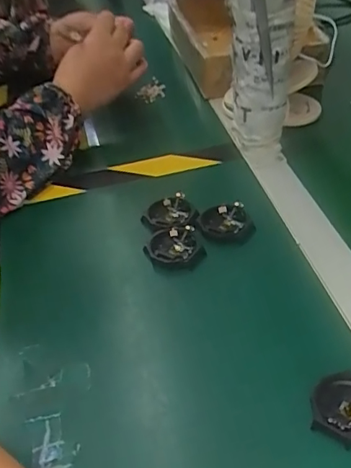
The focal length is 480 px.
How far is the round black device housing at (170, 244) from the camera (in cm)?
45.6
